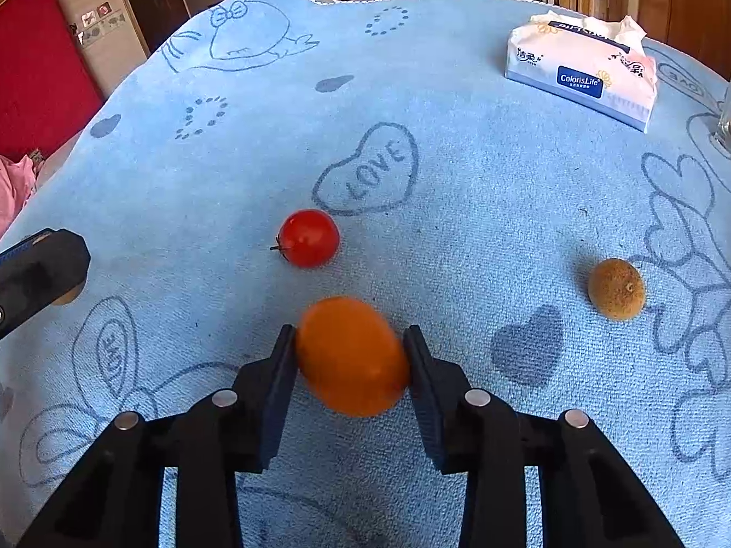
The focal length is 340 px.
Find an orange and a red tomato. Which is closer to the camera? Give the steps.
Orange: at (352, 355), depth ≈ 10.1 cm
Red tomato: at (309, 239), depth ≈ 14.7 cm
Comparison: 10.1 < 14.7
Closer: orange
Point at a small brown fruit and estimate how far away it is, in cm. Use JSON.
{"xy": [616, 288], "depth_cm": 10.2}
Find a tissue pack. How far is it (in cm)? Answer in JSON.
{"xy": [585, 68], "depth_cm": 17.3}
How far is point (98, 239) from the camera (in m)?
0.20
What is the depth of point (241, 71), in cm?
31.6
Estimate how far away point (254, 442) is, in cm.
6.7
